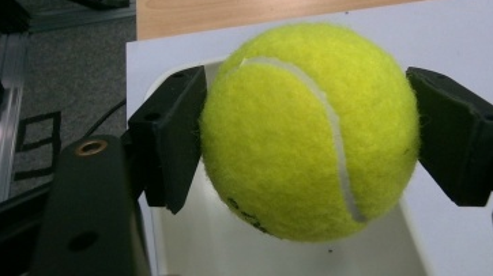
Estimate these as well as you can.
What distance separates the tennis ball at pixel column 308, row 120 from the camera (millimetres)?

Approximately 75 mm

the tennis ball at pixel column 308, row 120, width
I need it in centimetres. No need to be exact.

Approximately 7 cm

